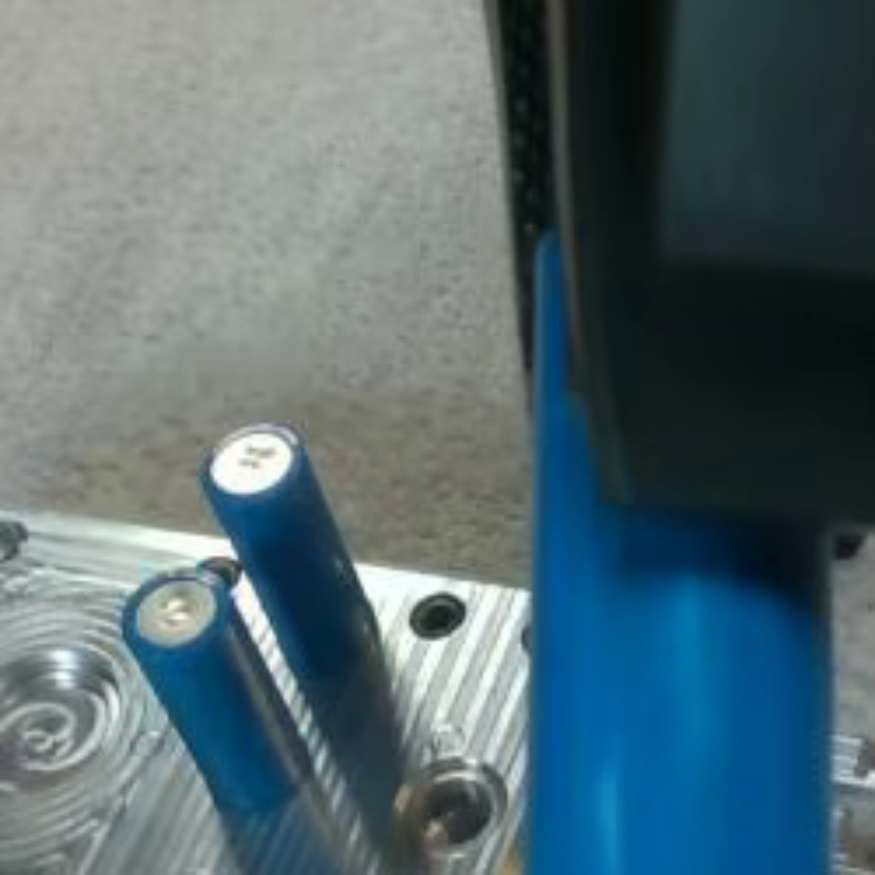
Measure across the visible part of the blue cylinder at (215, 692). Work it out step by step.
Physical size ≈ 1.7 cm
Opposite edges: (168, 717), (264, 667)
Apparent size = √((264 − 168)² + (717 − 667)²) = 108 px
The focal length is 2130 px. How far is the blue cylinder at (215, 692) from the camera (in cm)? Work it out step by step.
Depth = focal length × physical size ÷ apparent size = 2130 × 1.7 ÷ 108 = 33.5 cm
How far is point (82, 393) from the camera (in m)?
0.522
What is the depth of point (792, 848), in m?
0.101
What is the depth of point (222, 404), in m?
0.511
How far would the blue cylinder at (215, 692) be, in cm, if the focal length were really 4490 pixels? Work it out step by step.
Depth = focal length × physical size ÷ apparent size = 4490 × 1.7 ÷ 108 = 70.7 cm
